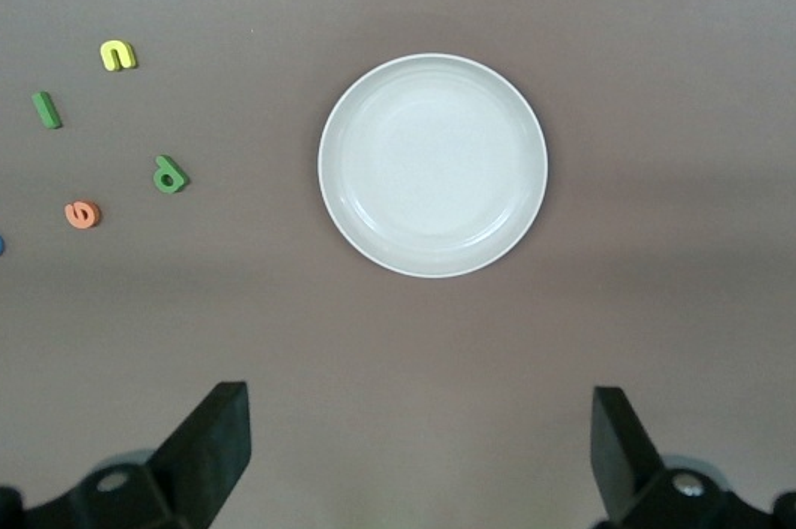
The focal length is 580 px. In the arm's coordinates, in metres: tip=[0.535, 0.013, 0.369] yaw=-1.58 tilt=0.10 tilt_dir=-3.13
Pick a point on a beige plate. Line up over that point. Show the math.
Beige plate: pixel (434, 166)
Where the gripper would land: (447, 166)
Offset right in the image ~ -0.012 m
Offset up in the image ~ 0.001 m
Image right, in the arm's axes = (cos(yaw), sin(yaw)) = (cos(-1.58), sin(-1.58)) = (-0.009, -1.000)
Image up, in the arm's axes = (-sin(yaw), cos(yaw)) = (1.000, -0.009)
Move = offset right * image right + offset up * image up = -0.012 * (-0.009, -1.000) + 0.001 * (1.000, -0.009) = (0.001, 0.012) m
Goal = tip + move = (0.535, 0.013) + (0.001, 0.012) = (0.536, 0.025) m
Distance to move = sqrt(0.001**2 + 0.012**2) = 0.012 m
Already lined up (within 0.02 m)? 0.012 < 0.02, so yes
